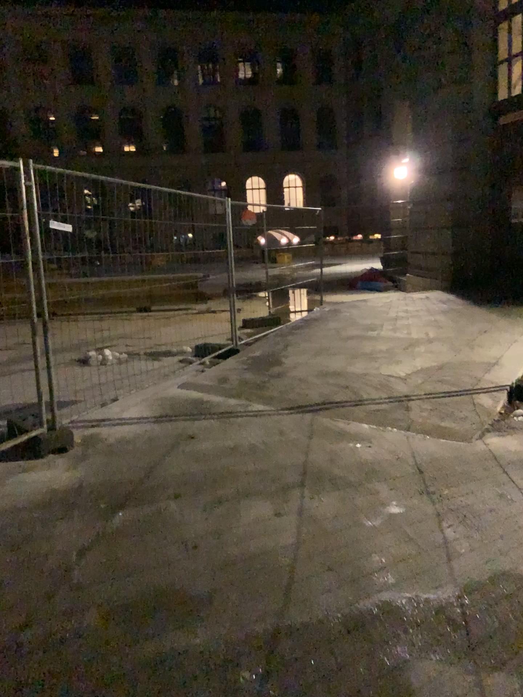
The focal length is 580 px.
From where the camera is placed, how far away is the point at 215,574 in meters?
2.49

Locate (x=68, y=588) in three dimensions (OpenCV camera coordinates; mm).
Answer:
(-802, 1032, 2418)

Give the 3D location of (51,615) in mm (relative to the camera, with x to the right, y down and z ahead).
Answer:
(-807, 1063, 2244)

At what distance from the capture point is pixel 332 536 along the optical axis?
2.78 metres

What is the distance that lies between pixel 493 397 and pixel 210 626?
3.51 m

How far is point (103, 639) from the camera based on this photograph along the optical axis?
210 cm

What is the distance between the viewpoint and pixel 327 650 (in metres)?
2.01

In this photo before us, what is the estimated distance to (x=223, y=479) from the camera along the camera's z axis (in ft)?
11.5

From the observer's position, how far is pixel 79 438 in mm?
4250

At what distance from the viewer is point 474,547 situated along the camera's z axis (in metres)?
2.66

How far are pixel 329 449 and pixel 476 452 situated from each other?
957 mm

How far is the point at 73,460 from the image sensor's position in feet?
12.6

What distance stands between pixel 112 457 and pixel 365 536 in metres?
1.88

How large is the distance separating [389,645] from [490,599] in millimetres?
518

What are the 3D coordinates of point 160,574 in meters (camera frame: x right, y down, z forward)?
(-0.43, 1.01, 2.50)

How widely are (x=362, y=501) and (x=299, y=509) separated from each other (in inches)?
13.9

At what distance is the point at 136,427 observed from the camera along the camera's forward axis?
4484 mm
